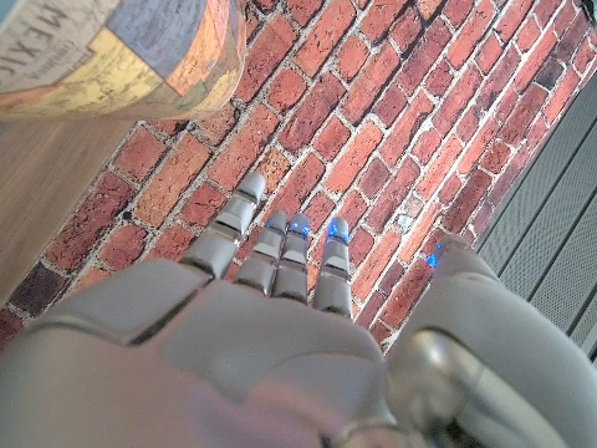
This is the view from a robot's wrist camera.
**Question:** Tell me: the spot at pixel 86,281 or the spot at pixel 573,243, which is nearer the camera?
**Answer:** The spot at pixel 86,281

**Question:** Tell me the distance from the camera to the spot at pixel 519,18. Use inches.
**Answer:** 28.0 inches

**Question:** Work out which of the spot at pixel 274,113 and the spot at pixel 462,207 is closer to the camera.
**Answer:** The spot at pixel 274,113

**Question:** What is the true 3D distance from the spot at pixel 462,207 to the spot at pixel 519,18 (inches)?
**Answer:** 19.0 inches

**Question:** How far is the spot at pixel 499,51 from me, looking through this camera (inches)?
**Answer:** 27.8 inches

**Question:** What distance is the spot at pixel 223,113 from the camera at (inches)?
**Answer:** 22.2 inches

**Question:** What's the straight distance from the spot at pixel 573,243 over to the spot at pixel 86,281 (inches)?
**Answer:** 67.8 inches

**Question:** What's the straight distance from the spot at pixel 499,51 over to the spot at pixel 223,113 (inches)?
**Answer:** 28.6 inches

